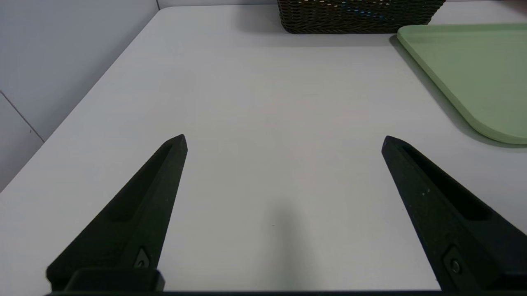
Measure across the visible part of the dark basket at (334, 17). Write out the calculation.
Real size: about 23.7 cm
Opposite edges: (280, 16), (432, 16)
Size in the image = 432 - 280 = 152 px
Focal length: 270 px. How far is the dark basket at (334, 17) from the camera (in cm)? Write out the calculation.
Depth = focal length * real size / size in the image = 270 * 23.7 / 152 = 42.1 cm
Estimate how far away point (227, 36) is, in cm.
44.0
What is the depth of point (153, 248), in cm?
8.1
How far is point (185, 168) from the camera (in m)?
0.236
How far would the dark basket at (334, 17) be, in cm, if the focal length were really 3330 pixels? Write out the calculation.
Depth = focal length * real size / size in the image = 3330 * 23.7 / 152 = 519.2 cm
